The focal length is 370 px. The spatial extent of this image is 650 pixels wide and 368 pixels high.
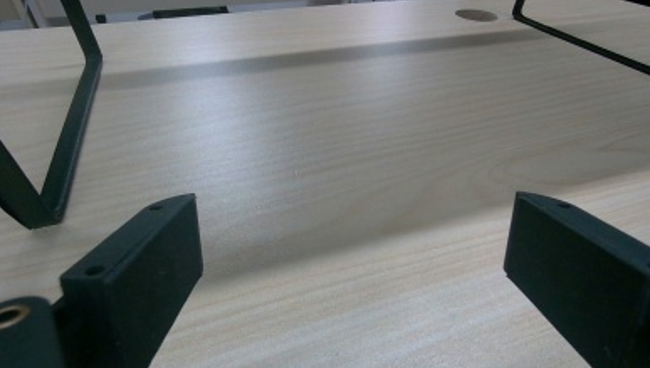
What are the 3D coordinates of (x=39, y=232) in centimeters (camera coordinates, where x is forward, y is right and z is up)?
(21.0, -16.6, -2.8)

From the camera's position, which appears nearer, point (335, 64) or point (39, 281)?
point (39, 281)

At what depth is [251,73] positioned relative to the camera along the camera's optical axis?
38.4 cm

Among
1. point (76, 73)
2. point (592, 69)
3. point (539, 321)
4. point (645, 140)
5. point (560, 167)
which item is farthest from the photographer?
point (592, 69)

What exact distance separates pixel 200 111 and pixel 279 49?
0.529 feet

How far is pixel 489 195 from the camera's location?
0.247m

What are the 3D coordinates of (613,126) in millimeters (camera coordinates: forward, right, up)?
(322, 257, 51)

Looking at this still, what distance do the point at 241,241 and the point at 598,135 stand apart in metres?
0.309

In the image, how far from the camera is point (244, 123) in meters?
0.307

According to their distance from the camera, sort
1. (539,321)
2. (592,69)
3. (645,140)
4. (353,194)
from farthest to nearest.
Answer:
(592,69)
(645,140)
(353,194)
(539,321)

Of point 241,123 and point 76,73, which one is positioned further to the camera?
point 76,73

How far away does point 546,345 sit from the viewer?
0.550ft

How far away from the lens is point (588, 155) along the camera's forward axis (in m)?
0.286

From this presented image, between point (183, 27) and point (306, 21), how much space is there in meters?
0.170

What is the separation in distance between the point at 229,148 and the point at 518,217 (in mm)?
224

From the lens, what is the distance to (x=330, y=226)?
0.725 feet

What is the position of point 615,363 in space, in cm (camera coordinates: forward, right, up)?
(6.9, 5.5, -3.4)

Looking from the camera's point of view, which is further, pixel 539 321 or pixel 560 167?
pixel 560 167

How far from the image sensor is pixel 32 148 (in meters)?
0.271

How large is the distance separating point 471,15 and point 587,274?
1.956ft

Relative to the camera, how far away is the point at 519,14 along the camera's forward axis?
55.5 cm

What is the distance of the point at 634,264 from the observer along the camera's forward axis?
65 mm

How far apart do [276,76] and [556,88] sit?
0.961 ft
